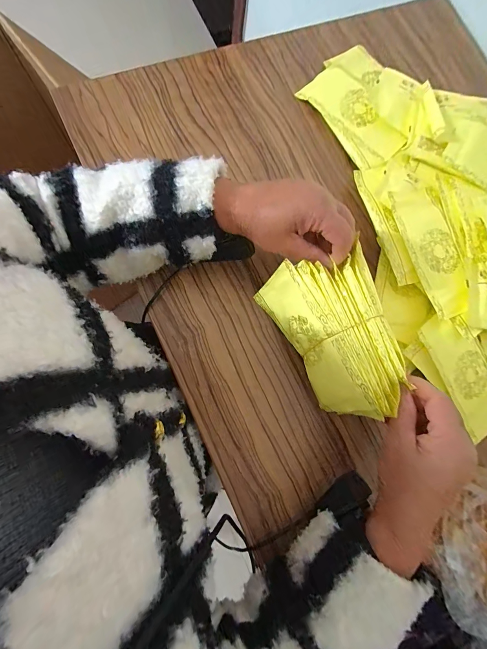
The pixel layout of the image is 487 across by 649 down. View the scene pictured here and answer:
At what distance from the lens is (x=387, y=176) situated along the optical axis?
0.39 m

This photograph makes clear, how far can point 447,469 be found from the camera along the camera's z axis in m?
0.23

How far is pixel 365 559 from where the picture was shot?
239mm

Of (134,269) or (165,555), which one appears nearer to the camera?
(165,555)

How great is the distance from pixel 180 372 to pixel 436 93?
529 millimetres

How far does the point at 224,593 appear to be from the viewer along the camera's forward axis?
335 mm

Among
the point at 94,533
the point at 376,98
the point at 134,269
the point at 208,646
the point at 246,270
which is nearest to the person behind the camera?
the point at 94,533

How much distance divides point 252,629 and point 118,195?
0.42 metres

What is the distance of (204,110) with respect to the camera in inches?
16.56

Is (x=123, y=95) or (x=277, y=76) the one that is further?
(x=277, y=76)

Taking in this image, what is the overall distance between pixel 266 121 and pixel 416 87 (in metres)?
0.23

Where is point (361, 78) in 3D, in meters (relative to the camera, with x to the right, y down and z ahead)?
(0.185, -0.385, 0.452)

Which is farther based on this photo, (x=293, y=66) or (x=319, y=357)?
(x=293, y=66)

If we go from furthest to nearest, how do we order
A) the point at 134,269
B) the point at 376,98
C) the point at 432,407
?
1. the point at 376,98
2. the point at 134,269
3. the point at 432,407

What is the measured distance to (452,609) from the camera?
295 mm

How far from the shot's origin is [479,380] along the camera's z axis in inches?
14.81

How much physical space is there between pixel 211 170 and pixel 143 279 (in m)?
0.15

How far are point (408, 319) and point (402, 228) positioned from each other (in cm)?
11.8

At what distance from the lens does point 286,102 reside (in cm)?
43.9

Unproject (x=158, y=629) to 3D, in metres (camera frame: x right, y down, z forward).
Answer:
(-0.047, 0.169, 0.160)

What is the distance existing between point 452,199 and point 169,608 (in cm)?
51.7

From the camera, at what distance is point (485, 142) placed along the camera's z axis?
1.319ft

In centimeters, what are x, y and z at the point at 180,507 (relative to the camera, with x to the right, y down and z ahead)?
(-4.6, 13.4, 21.2)
